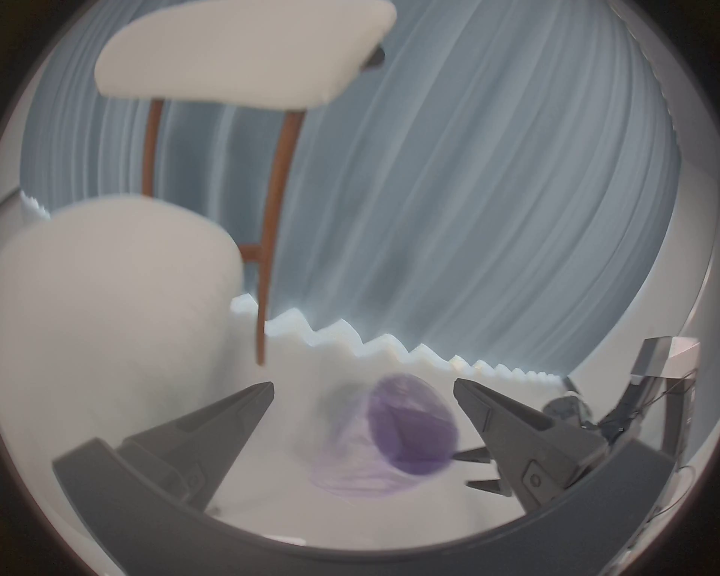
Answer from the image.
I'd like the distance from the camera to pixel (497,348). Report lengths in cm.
88 cm
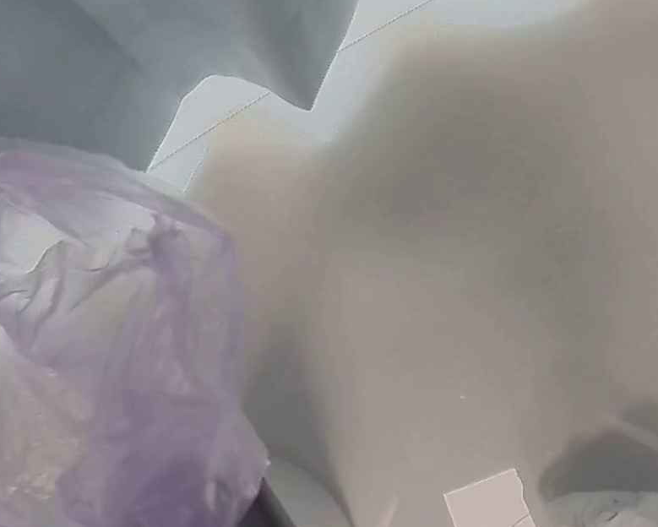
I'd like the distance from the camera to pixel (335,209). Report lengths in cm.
35 cm
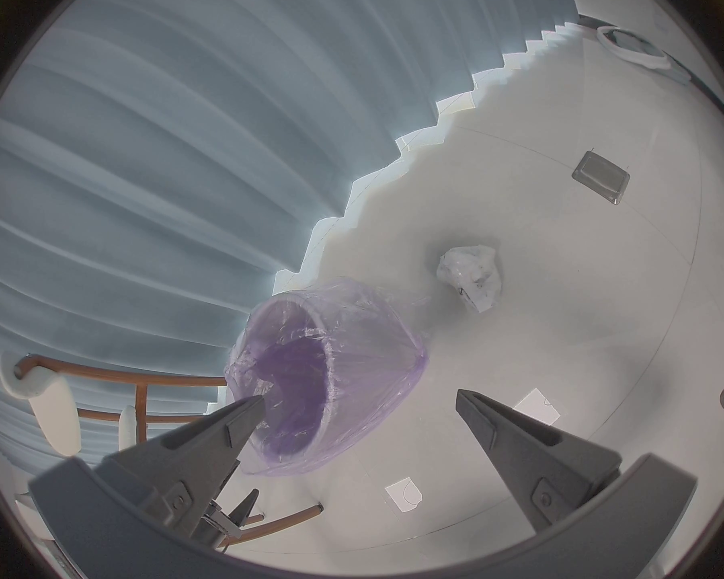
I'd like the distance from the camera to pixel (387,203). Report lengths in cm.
54 cm
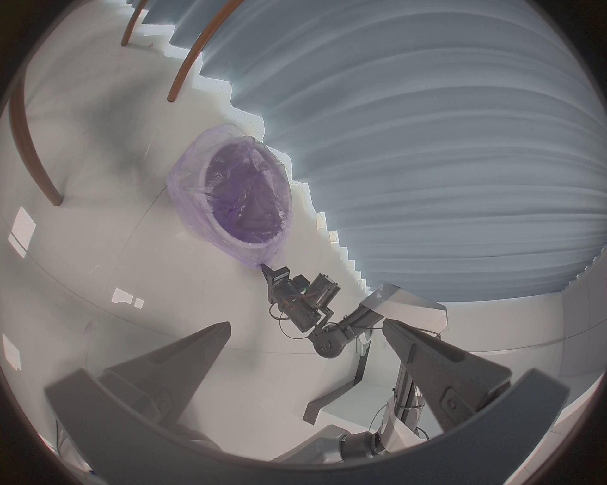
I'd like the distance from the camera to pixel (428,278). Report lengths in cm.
116 cm
